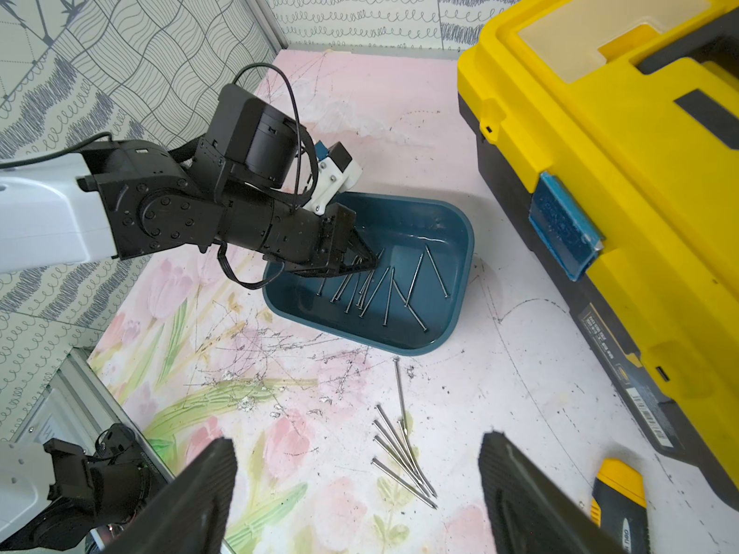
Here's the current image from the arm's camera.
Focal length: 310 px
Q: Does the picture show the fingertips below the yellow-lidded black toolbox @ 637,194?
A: Yes.
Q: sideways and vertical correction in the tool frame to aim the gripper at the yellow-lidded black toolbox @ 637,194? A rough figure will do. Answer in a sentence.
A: It's 16 centimeters to the right and 5 centimeters up.
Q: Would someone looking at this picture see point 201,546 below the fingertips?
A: Yes.
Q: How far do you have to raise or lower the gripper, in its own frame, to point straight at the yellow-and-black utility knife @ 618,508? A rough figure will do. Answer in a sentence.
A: Shift 18 centimeters down.
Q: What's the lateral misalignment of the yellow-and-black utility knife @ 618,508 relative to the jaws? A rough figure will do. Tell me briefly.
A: 21 centimeters to the right.
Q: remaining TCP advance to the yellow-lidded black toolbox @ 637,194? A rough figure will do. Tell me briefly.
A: About 11 centimeters.
